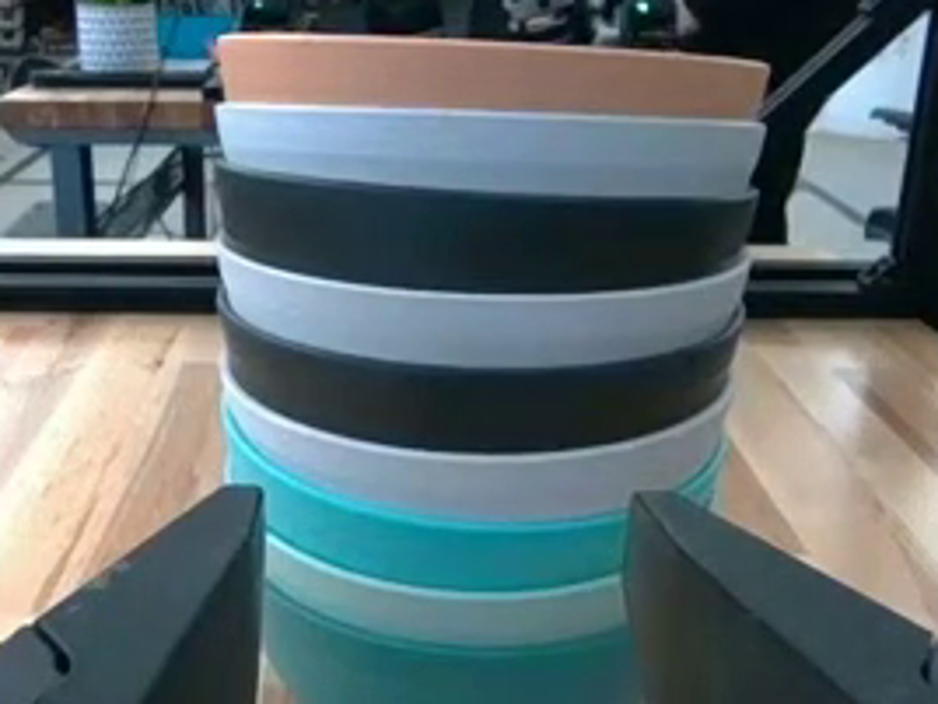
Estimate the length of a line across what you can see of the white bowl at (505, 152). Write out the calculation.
Actual size: about 12.5 cm
Edges: (220, 142), (752, 161)
Size in the image = sqrt((752 - 220)^2 + (161 - 142)^2) = 532 px
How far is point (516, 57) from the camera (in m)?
0.236
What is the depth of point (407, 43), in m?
0.240
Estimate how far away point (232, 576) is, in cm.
8.8
